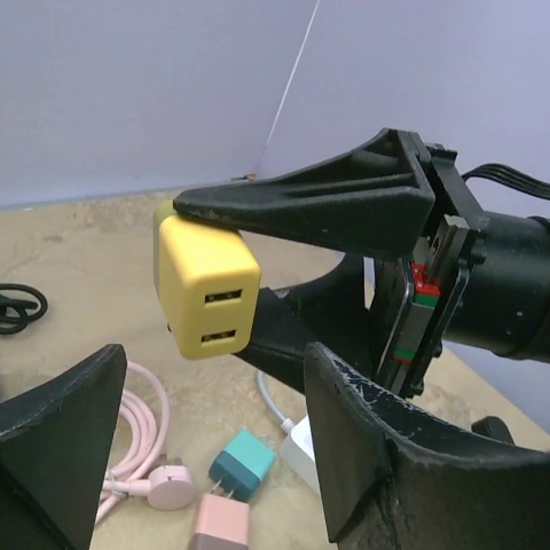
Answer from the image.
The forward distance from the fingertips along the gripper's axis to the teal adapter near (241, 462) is 2 inches.
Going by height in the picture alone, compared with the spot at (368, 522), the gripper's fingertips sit higher.
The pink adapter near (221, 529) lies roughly 9 inches from the fingertips.
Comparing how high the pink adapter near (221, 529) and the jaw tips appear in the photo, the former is lower.
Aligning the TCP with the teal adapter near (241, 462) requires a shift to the right.
